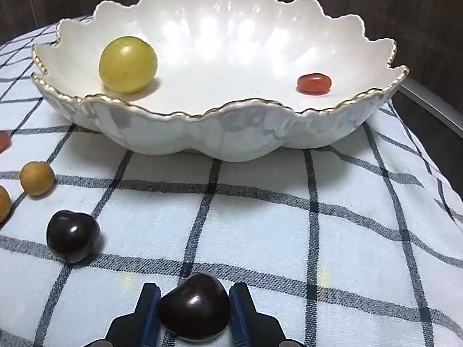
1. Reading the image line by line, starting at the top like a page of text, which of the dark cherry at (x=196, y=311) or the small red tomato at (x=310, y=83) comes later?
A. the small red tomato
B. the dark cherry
B
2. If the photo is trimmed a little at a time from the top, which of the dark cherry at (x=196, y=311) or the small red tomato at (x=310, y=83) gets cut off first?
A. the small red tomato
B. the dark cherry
A
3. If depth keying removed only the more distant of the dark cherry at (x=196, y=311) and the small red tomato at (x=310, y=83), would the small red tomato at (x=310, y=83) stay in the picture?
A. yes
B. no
B
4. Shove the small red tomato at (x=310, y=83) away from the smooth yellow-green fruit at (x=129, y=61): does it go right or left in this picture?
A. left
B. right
B
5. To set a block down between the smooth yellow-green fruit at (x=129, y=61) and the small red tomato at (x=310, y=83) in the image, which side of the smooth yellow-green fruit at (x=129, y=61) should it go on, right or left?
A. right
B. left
A
